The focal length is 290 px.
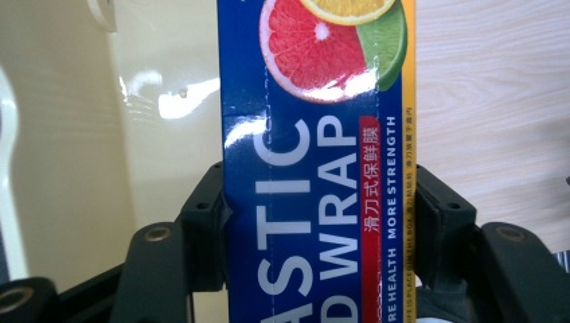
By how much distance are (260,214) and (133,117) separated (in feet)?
0.964

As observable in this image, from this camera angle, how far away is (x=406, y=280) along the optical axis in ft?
0.263

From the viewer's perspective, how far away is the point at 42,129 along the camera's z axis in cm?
19.9

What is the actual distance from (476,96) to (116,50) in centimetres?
43.7

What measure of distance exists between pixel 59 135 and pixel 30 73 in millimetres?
45

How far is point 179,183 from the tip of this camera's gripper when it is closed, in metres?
0.255

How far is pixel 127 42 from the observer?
0.313 metres

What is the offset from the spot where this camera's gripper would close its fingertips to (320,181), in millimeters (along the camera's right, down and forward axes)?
(0, -2, -34)

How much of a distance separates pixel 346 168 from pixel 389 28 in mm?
38

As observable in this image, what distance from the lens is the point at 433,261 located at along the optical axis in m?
0.073

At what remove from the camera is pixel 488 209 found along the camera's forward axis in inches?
15.54

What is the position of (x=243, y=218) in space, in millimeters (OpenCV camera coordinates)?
(-11, 16, 80)

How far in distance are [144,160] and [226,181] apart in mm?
281

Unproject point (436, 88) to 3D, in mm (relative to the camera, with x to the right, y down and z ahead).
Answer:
(191, -93, 367)

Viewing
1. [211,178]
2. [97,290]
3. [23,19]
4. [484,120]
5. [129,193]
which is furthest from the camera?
[484,120]

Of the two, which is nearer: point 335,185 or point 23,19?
point 335,185

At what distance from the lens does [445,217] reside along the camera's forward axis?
0.071 m

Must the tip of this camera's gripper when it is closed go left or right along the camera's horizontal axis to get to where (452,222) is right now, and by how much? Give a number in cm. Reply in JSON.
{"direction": "right", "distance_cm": 3.1}

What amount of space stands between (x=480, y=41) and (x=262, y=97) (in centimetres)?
41.1

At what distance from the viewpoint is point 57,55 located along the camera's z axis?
0.225 m

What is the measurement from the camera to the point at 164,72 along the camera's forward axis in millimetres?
320

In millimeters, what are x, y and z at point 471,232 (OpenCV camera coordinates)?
(45, 17, 71)

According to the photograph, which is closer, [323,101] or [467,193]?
[323,101]

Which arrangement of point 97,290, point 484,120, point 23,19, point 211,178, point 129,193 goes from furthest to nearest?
1. point 484,120
2. point 129,193
3. point 23,19
4. point 211,178
5. point 97,290

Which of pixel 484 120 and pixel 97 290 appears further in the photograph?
pixel 484 120

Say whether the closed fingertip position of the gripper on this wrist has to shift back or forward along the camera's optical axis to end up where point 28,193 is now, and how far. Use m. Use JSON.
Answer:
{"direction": "forward", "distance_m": 0.067}

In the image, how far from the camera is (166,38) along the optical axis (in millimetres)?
318
